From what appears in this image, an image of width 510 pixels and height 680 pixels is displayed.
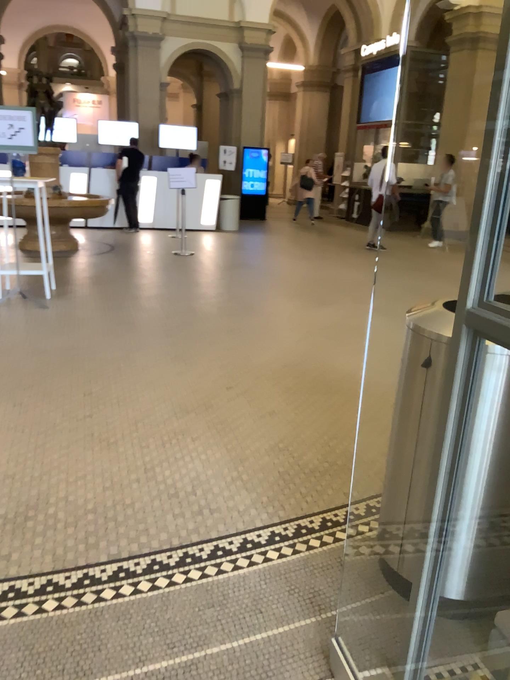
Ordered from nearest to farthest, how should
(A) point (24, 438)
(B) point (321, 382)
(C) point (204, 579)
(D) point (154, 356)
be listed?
(C) point (204, 579) → (A) point (24, 438) → (B) point (321, 382) → (D) point (154, 356)

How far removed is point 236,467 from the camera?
9.24ft

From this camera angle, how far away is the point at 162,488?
102 inches

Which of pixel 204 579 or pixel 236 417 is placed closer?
pixel 204 579

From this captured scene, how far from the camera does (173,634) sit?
180 cm

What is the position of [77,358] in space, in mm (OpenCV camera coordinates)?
(-1315, 151, 4160)

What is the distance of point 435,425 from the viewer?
5.22 ft

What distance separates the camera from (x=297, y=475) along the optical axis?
277 centimetres

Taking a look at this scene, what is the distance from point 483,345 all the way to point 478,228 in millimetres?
410

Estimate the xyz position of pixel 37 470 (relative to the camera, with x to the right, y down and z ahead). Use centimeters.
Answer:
(-104, 63, 270)

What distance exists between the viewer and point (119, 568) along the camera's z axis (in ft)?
6.84

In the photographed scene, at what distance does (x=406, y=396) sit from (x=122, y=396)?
213 centimetres

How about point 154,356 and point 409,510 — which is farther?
point 154,356

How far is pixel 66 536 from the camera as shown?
2.24m

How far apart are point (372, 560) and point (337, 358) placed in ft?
7.75

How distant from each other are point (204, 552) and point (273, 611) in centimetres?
39

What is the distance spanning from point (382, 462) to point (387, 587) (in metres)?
0.85

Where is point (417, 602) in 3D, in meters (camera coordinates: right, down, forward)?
(0.44, 0.72, 1.54)

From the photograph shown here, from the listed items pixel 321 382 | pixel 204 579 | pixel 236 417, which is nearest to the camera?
pixel 204 579

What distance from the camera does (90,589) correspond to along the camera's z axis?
1978mm

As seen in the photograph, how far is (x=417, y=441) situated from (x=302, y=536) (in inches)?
29.0

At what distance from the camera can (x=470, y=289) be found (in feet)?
4.23

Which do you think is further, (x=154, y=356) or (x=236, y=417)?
(x=154, y=356)
